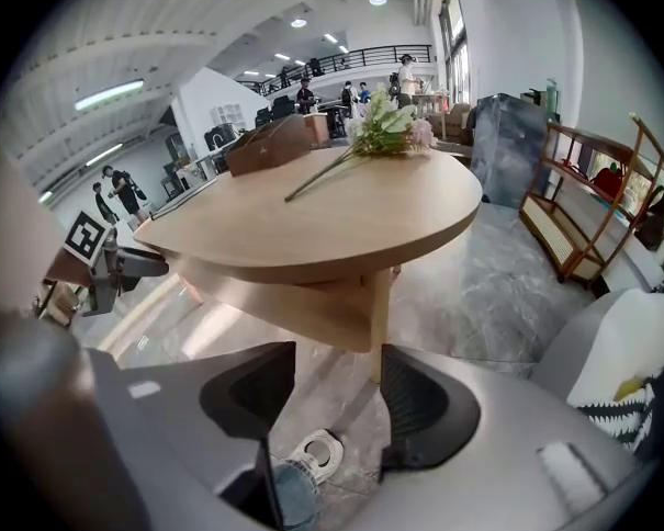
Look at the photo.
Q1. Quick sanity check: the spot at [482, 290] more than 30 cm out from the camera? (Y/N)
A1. Y

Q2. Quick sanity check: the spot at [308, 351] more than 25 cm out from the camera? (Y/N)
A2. Y

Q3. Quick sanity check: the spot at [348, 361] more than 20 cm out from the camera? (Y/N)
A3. Y

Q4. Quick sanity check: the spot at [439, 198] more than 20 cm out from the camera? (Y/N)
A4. N

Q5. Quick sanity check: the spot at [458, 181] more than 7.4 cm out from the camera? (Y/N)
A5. Y

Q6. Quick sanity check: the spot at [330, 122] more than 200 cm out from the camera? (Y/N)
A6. Y

